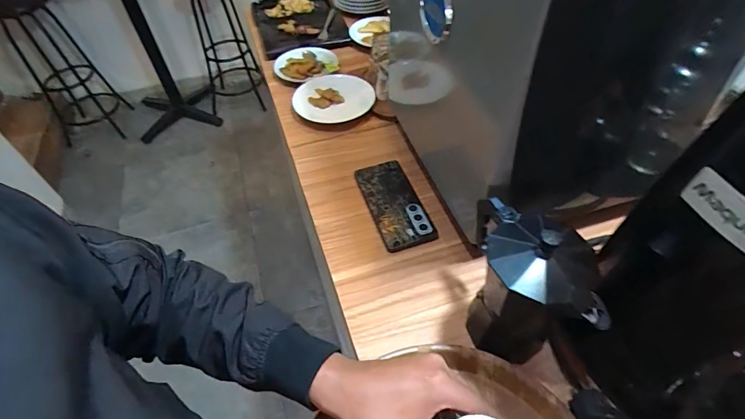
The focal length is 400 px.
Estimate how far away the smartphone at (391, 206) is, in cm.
60.3
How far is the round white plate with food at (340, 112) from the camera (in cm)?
77.0
